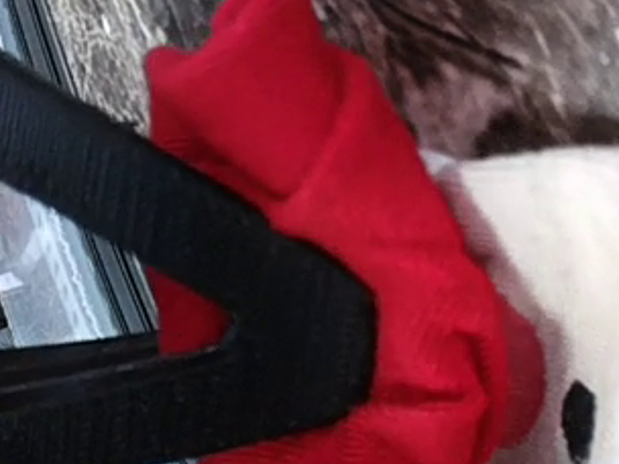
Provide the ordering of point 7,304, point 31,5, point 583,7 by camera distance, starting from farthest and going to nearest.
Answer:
point 7,304, point 31,5, point 583,7

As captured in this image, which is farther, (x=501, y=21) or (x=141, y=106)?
(x=141, y=106)

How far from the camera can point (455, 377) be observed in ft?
0.220

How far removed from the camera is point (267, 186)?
66mm

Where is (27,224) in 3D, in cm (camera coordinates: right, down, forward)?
(-13.4, -0.3, 31.4)

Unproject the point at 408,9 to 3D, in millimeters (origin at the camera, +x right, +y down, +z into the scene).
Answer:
(10, -23, 70)

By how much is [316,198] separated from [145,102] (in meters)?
0.090

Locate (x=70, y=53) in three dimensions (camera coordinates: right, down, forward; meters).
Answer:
(-0.067, -0.050, 0.184)

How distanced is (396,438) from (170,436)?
0.88 inches

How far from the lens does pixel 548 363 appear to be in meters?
0.065

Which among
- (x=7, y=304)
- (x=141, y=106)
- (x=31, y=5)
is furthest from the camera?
(x=7, y=304)

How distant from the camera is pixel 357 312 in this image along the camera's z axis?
0.214 ft

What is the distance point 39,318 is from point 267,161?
1.157 feet

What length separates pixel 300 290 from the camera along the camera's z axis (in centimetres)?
6.4

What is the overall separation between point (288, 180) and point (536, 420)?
0.036m

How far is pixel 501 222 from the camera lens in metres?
0.067

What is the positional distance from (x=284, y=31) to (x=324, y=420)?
0.038 m

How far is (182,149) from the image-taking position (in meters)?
0.070

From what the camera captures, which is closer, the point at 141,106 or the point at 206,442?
the point at 206,442

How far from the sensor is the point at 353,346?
0.215 feet

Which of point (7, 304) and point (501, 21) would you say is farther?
point (7, 304)

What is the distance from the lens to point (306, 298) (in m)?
0.064
